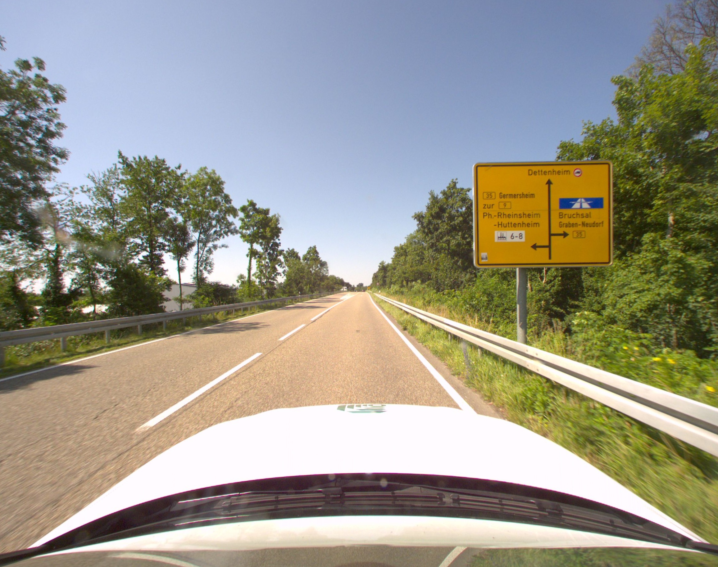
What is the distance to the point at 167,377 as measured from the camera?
17.6ft

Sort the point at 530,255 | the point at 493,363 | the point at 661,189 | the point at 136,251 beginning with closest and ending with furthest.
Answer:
the point at 493,363 < the point at 530,255 < the point at 661,189 < the point at 136,251

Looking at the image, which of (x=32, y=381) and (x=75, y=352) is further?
(x=75, y=352)

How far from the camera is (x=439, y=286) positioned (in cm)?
3141

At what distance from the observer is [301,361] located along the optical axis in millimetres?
6472

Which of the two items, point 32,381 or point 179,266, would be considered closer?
point 32,381

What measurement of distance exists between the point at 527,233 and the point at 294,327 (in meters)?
9.08

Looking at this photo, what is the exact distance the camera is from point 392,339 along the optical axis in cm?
913

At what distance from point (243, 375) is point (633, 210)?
17.8 m

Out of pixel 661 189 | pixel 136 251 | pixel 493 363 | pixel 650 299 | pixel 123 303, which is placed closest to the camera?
pixel 493 363

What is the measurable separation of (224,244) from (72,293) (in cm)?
1041

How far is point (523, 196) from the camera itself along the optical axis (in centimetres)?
601

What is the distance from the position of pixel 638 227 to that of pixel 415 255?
126ft

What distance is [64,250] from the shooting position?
51.5 feet

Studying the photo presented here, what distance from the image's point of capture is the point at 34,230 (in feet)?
38.9

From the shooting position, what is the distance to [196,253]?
24584 mm

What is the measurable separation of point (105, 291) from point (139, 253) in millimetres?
5439

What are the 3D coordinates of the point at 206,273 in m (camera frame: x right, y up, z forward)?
(-12.63, 0.75, 24.92)

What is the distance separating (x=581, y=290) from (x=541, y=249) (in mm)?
13223

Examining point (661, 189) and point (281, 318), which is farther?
point (281, 318)

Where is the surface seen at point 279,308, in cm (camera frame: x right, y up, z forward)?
(-663, -209, 2489)

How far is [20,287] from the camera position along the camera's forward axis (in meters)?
16.1

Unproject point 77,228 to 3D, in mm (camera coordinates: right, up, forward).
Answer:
(-15308, 2946, 16374)
